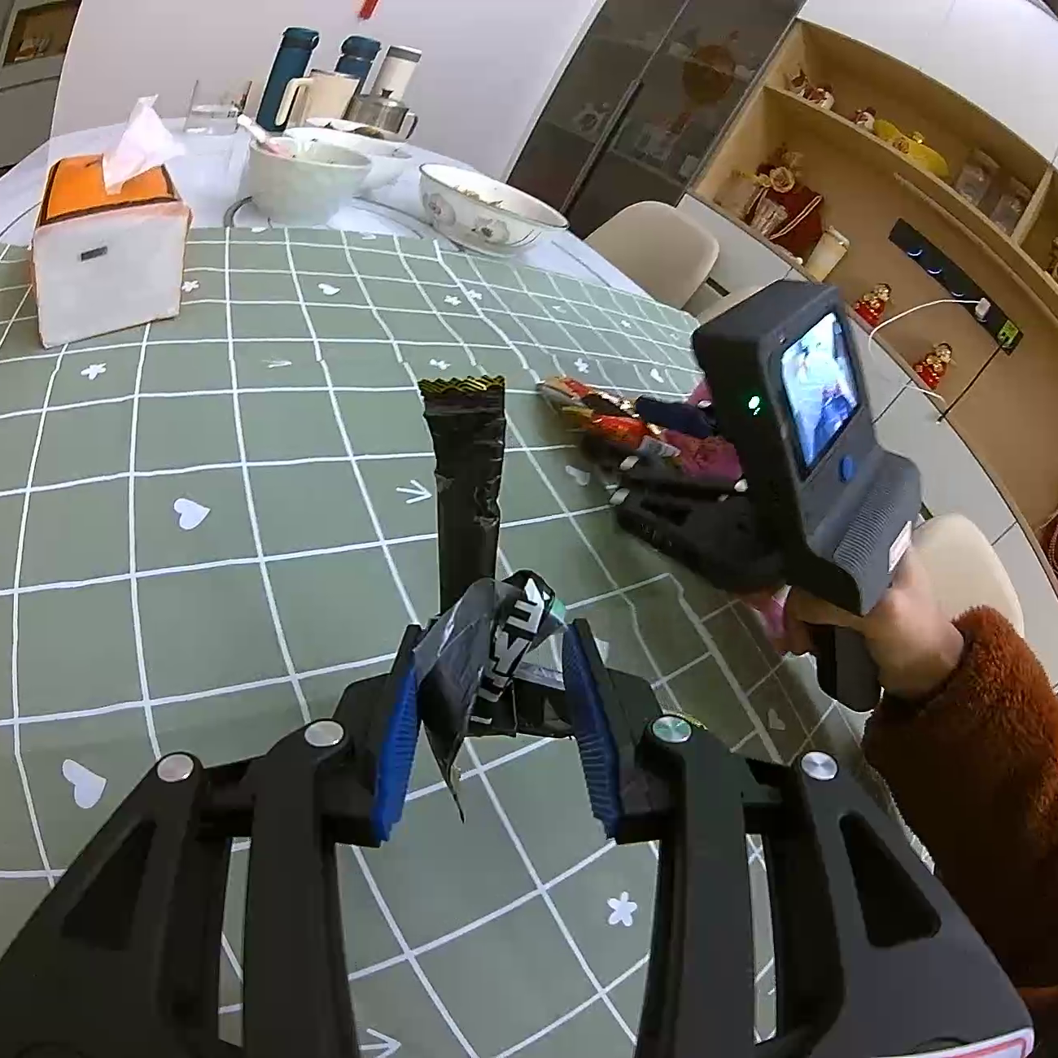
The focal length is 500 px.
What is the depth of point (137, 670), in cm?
12.3
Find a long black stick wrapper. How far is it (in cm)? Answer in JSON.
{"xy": [461, 409], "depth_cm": 9.8}
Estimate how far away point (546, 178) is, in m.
1.580
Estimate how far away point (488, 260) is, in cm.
45.6
